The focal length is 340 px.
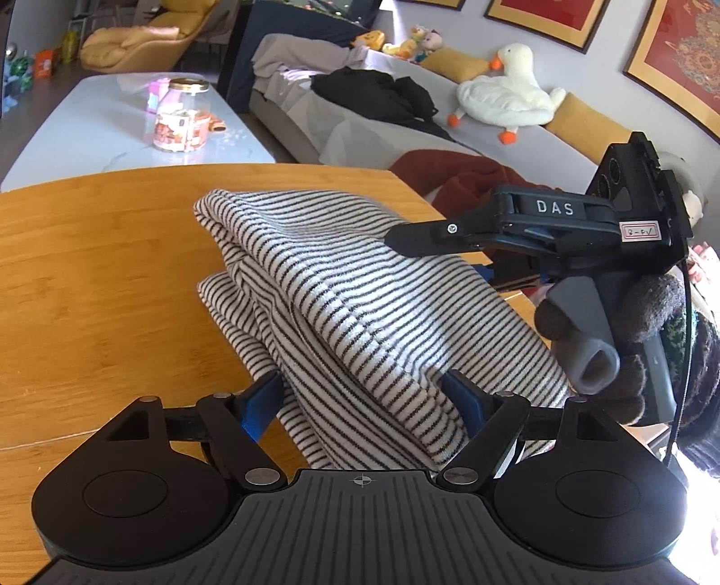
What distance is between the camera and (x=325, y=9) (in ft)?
5.840

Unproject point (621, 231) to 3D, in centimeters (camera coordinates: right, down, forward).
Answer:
(13.4, -3.4, 13.3)

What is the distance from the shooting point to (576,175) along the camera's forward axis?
1092 millimetres

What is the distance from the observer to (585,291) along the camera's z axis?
0.158 m

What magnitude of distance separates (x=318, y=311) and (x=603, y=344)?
0.482 feet

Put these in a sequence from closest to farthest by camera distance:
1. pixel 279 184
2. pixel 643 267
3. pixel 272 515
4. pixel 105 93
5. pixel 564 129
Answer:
pixel 272 515
pixel 643 267
pixel 279 184
pixel 105 93
pixel 564 129

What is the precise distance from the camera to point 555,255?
6.40 inches

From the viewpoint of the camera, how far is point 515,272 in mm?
226

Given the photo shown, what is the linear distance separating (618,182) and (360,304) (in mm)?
177

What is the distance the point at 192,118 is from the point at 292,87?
1166 mm

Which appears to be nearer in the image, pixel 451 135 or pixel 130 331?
pixel 130 331

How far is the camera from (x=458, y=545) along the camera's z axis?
0.044 metres

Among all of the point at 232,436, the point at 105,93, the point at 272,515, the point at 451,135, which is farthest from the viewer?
the point at 451,135

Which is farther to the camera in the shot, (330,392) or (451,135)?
(451,135)

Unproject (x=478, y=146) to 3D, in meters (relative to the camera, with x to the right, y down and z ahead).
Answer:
(0.537, -0.690, 1.372)

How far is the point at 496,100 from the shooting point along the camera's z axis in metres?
1.228

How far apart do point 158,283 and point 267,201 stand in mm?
94

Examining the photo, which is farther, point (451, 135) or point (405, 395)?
point (451, 135)

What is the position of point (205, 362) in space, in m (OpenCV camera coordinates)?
(-0.083, 0.035, 0.164)

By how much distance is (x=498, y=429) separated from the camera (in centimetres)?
7.6

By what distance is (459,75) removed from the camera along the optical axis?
4.795ft

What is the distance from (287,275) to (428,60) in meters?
2.086

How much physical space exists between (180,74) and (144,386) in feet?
5.279
